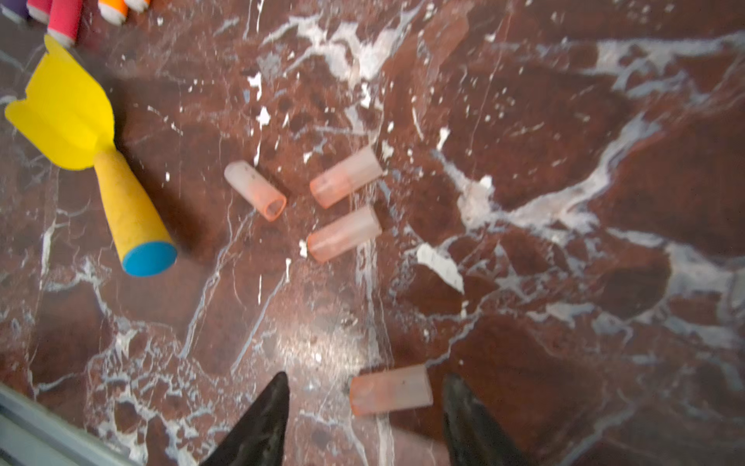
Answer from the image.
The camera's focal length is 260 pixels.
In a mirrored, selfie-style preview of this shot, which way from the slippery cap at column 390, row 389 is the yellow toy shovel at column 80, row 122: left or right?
right
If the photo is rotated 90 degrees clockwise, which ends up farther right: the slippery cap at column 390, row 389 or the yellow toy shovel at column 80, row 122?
the yellow toy shovel
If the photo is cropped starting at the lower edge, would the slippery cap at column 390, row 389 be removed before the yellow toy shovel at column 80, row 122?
yes
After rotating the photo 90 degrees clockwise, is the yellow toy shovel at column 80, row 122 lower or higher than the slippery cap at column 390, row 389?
higher
